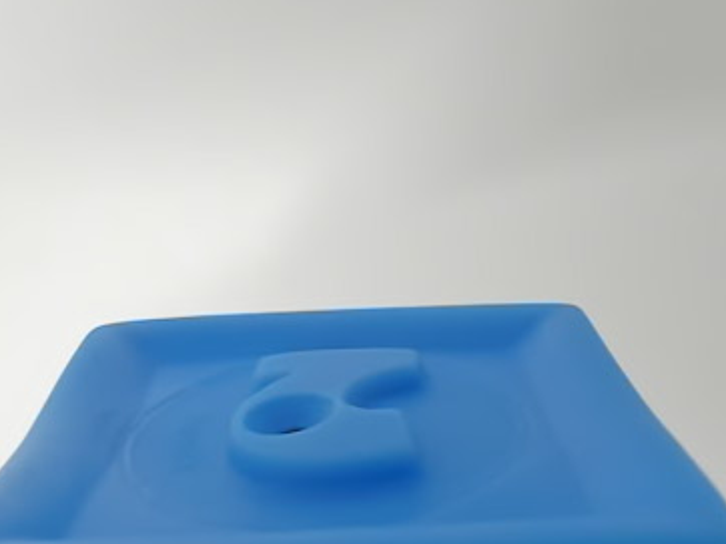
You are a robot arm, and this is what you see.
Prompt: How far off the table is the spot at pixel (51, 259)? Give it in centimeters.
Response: 0.0

